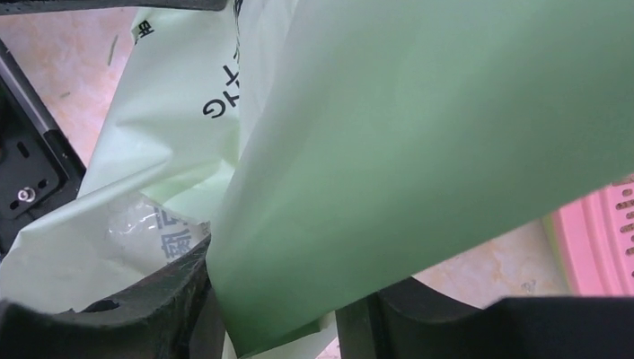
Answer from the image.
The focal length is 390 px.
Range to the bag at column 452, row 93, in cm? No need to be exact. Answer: 5 cm
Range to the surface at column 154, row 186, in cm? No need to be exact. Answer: 13 cm
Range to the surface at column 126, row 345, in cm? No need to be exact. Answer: 5 cm
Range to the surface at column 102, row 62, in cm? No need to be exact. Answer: 33 cm
